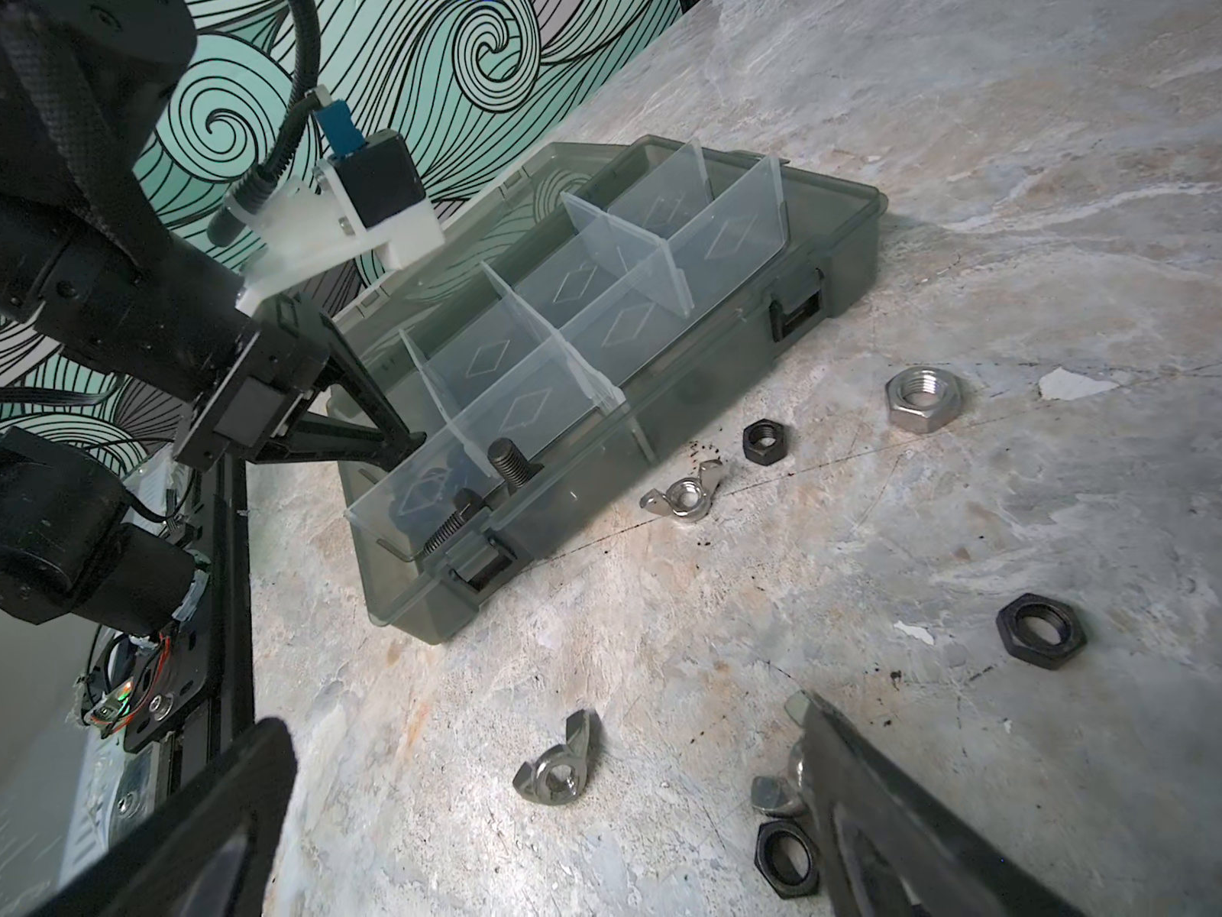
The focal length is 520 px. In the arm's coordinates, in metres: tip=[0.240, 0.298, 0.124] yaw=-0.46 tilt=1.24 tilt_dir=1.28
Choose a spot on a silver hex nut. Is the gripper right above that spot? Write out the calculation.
Silver hex nut: pixel (924, 398)
Spot straight below the gripper: (689, 837)
Error right in the picture ≈ 0.131 m
Error up in the picture ≈ 0.135 m
Picture right, in the arm's axes = (cos(yaw), sin(yaw)) = (cos(-0.46), sin(-0.46)) = (0.896, -0.444)
Picture up, in the arm's axes = (-sin(yaw), cos(yaw)) = (0.444, 0.896)
Move = error right · picture right + error up · picture up = 0.131 · (0.896, -0.444) + 0.135 · (0.444, 0.896) = (0.177, 0.063) m
Target = tip + move = (0.240, 0.298) + (0.177, 0.063) = (0.417, 0.361) m
Distance to move = √(0.177² + 0.063²) = 0.188 m
Lined up (within 0.02 m)? 0.188 ≥ 0.02, so no
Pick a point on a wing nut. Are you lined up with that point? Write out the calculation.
Wing nut: pixel (683, 499)
Spot straight below the gripper: (689, 837)
Error right in the picture ≈ 0.023 m
Error up in the picture ≈ 0.124 m
Picture right, in the arm's axes = (cos(yaw), sin(yaw)) = (cos(-0.46), sin(-0.46)) = (0.896, -0.444)
Picture up, in the arm's axes = (-sin(yaw), cos(yaw)) = (0.444, 0.896)
Move = error right · picture right + error up · picture up = 0.023 · (0.896, -0.444) + 0.124 · (0.444, 0.896) = (0.076, 0.101) m
Target = tip + move = (0.240, 0.298) + (0.076, 0.101) = (0.316, 0.399) m
Distance to move = √(0.076² + 0.101²) = 0.126 m
Lined up (within 0.02 m)? 0.126 ≥ 0.02, so no
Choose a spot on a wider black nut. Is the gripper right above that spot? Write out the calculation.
Wider black nut: pixel (1041, 631)
Spot straight below the gripper: (689, 837)
Error right in the picture ≈ 0.121 m
Error up in the picture ≈ 0.041 m
Picture right, in the arm's axes = (cos(yaw), sin(yaw)) = (cos(-0.46), sin(-0.46)) = (0.896, -0.444)
Picture up, in the arm's axes = (-sin(yaw), cos(yaw)) = (0.444, 0.896)
Move = error right · picture right + error up · picture up = 0.121 · (0.896, -0.444) + 0.041 · (0.444, 0.896) = (0.127, -0.017) m
Target = tip + move = (0.240, 0.298) + (0.127, -0.017) = (0.367, 0.281) m
Distance to move = √(0.127² + (-0.017)²) = 0.128 m
Lined up (within 0.02 m)? 0.128 ≥ 0.02, so no
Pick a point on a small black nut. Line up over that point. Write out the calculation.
Small black nut: pixel (766, 442)
Spot straight below the gripper: (689, 837)
Error right in the picture ≈ 0.067 m
Error up in the picture ≈ 0.140 m
Picture right, in the arm's axes = (cos(yaw), sin(yaw)) = (cos(-0.46), sin(-0.46)) = (0.896, -0.444)
Picture up, in the arm's axes = (-sin(yaw), cos(yaw)) = (0.444, 0.896)
Move = error right · picture right + error up · picture up = 0.067 · (0.896, -0.444) + 0.140 · (0.444, 0.896) = (0.122, 0.096) m
Target = tip + move = (0.240, 0.298) + (0.122, 0.096) = (0.362, 0.394) m
Distance to move = √(0.122² + 0.096²) = 0.155 m
Lined up to begin with (within 0.02 m)? 0.155 ≥ 0.02, so no
